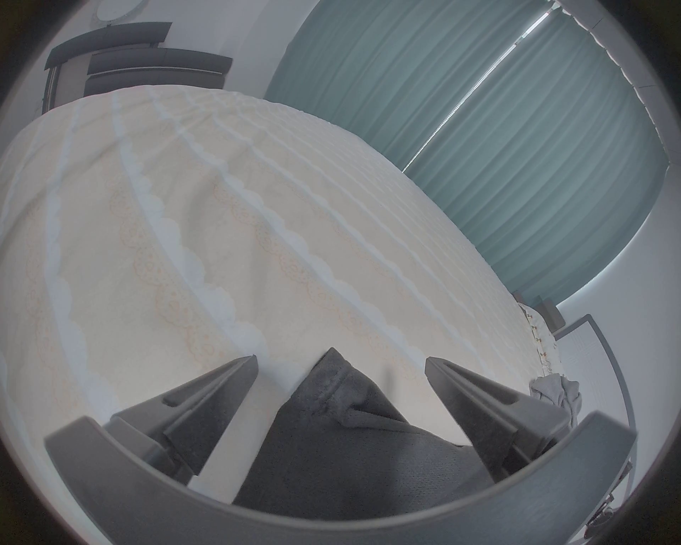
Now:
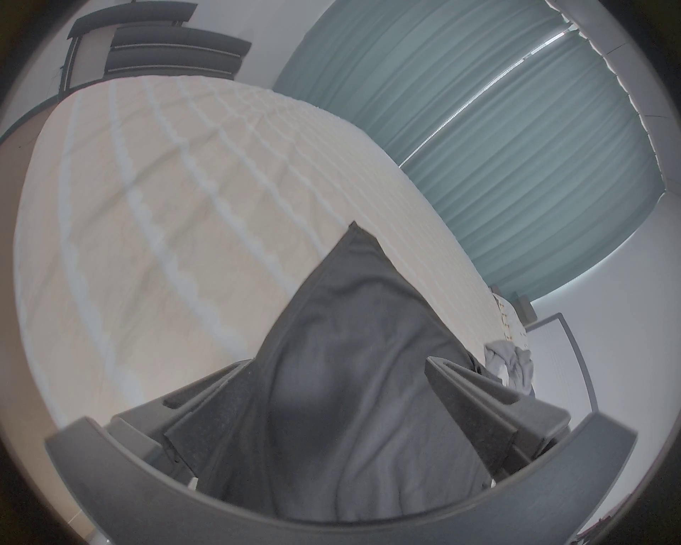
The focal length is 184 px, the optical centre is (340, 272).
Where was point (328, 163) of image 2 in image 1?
[308, 168]
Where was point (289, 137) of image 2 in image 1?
[245, 137]
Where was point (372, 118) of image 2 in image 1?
[367, 123]
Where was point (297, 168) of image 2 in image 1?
[244, 179]
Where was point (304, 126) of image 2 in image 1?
[277, 125]
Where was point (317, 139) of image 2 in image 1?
[295, 140]
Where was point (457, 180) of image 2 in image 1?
[467, 180]
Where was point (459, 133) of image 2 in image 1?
[463, 129]
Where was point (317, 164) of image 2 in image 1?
[287, 169]
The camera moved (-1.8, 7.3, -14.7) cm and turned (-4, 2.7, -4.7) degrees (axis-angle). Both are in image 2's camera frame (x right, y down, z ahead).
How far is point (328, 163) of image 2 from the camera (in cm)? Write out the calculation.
In image 1: (308, 168)
Lens distortion: too large to triangulate
Depth by eye ≈ 38.2 cm
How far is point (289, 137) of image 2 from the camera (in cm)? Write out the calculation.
In image 1: (245, 137)
Lens distortion: too large to triangulate
Depth by eye ≈ 33.5 cm
